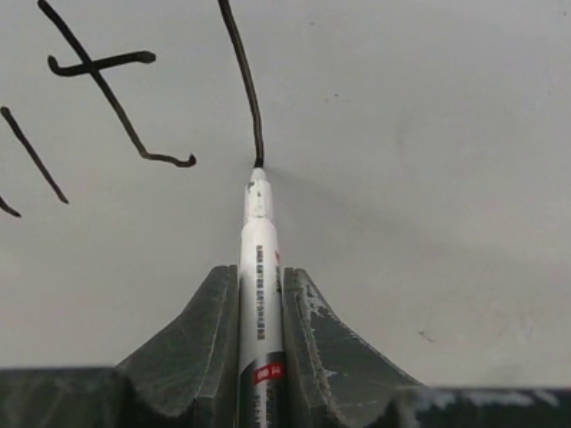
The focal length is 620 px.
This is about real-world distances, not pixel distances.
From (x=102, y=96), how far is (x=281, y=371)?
93mm

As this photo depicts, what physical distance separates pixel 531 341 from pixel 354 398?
8.75 inches

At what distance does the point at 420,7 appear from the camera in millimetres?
161

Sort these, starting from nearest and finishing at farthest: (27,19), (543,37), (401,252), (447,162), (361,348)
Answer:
(361,348), (27,19), (543,37), (447,162), (401,252)

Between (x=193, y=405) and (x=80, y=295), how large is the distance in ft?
0.535

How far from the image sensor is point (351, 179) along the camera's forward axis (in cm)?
19.7

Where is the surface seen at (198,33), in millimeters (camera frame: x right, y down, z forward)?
(-23, -47, 157)

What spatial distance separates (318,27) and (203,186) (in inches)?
2.42

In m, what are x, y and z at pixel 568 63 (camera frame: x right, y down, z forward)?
(0.082, -0.044, 0.178)

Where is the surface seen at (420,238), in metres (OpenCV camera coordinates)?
(0.047, 0.008, 0.219)

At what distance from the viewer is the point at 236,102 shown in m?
0.173

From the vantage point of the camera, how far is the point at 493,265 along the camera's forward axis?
23.3cm

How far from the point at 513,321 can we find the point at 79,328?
6.78 inches

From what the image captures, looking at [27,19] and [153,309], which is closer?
[27,19]

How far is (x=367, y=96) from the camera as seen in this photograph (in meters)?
0.177

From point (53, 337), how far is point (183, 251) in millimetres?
68

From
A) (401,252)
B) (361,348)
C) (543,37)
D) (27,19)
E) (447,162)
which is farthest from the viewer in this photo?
(401,252)

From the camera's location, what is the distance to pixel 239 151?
7.27 inches

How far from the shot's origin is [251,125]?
179mm

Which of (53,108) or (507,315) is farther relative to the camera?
(507,315)

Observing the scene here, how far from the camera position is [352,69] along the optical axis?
171 mm

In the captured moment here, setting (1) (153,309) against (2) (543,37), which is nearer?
(2) (543,37)

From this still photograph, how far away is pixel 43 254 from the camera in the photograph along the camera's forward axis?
8.07 inches
